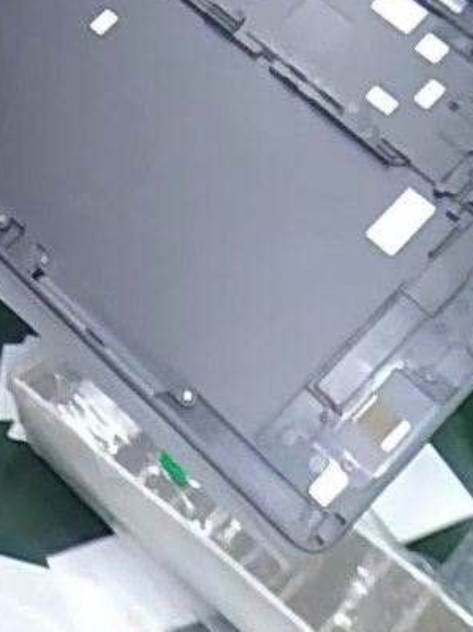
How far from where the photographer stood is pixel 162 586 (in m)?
0.421

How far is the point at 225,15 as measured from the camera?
0.957ft

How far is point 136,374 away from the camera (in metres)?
0.255

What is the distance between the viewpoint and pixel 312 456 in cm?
25.0

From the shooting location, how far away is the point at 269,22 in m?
0.289

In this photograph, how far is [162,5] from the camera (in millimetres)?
296

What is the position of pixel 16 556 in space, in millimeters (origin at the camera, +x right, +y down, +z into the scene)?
(-109, 119, 433)

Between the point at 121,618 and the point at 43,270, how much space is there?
21.1cm

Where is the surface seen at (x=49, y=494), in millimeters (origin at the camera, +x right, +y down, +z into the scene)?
(-97, 93, 458)

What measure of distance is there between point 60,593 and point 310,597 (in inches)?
4.83

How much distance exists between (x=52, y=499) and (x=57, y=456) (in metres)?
0.023

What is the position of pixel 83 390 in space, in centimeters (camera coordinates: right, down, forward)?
(-7.6, 3.7, 43.7)

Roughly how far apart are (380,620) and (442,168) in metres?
0.189

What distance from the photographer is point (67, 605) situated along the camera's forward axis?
0.414 metres

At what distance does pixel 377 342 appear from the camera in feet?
0.858

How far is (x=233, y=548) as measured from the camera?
385mm
